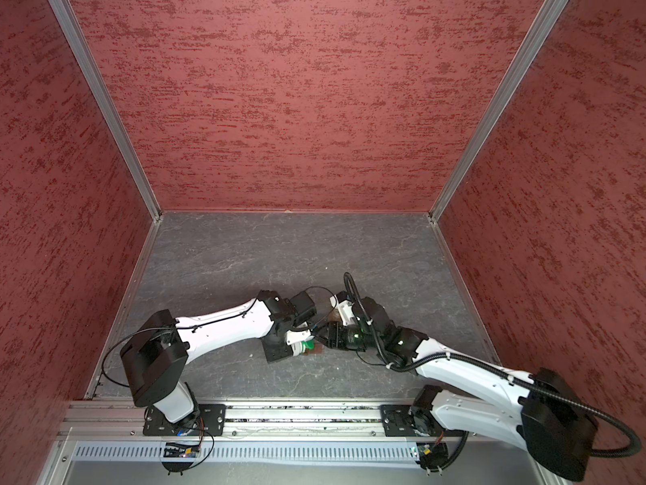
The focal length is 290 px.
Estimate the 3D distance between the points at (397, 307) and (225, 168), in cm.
78.6
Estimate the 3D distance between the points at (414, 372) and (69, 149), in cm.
99.2
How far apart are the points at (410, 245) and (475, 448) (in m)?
0.64
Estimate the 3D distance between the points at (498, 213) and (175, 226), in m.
1.15
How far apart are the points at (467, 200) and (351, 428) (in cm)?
85.9
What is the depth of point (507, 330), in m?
0.88
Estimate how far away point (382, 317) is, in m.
0.64
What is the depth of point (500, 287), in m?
0.91
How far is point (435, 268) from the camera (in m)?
1.06
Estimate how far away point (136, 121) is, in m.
0.96
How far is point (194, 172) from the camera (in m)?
1.12
